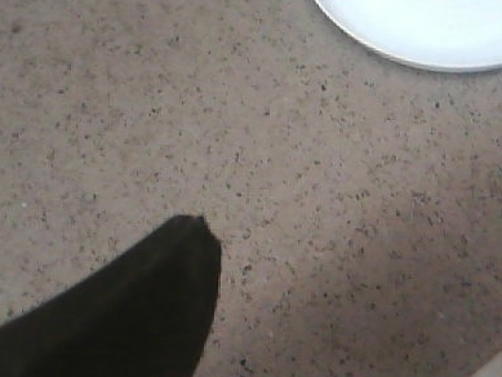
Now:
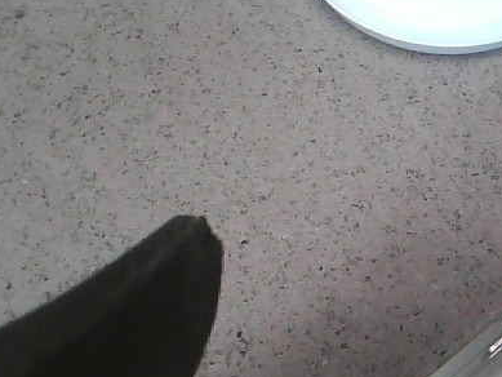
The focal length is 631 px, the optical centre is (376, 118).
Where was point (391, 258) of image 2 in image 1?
[396, 285]
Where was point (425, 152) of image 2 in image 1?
[431, 175]
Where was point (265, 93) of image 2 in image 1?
[267, 112]
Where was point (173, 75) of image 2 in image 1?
[174, 93]
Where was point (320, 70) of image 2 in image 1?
[324, 88]
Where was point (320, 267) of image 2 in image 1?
[324, 294]
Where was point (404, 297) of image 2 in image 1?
[410, 327]
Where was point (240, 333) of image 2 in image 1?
[244, 362]
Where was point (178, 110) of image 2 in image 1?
[179, 129]
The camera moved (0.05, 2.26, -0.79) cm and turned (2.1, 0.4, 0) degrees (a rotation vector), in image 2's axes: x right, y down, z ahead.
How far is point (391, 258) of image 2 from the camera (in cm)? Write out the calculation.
Match in image 1: (396, 285)
Lens distortion: small
Without the rotation = (396, 285) rotated by (-2.1, -0.4, 0) degrees = (392, 310)
Parallax in y = 310 − 258 = 52 px
Pixels from centre = 310 − 118 = 192 px
Depth = (focal length × move down − pixels from centre × move ahead) / parallax = (631 × 2.26 − 192 × (-0.79)) / 52 = (1426.06 − (-151.68)) / 52 = 1577.74 / 52 = 30.3 cm
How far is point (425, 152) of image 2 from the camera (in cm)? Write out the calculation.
Match in image 1: (431, 175)
Lens distortion: small
Without the rotation = (431, 175) rotated by (-2.1, -0.4, 0) degrees = (427, 198)
Parallax in y = 198 − 152 = 46 px
Pixels from centre = 198 − 118 = 80 px
Depth = (focal length × move down − pixels from centre × move ahead) / parallax = (631 × 2.26 − 80 × (-0.79)) / 46 = (1426.06 − (-63.2)) / 46 = 1489.26 / 46 = 32.4 cm
